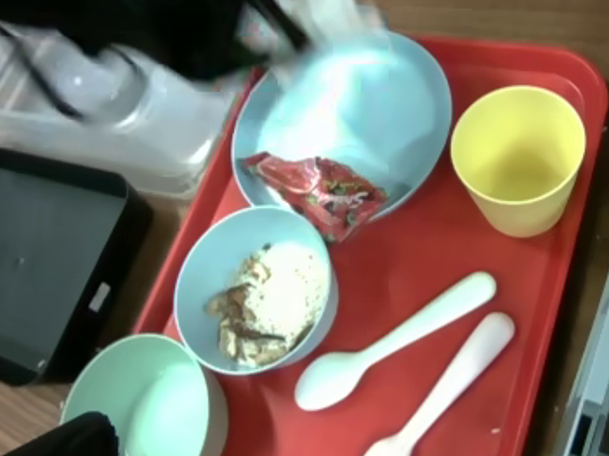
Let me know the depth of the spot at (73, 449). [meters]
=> 0.087 m
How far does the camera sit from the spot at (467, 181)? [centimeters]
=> 33.2 cm
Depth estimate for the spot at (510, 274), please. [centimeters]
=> 36.6 cm
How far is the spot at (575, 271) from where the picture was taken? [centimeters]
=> 35.1 cm
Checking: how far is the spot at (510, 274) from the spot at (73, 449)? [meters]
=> 0.328 m
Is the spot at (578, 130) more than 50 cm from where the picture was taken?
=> no
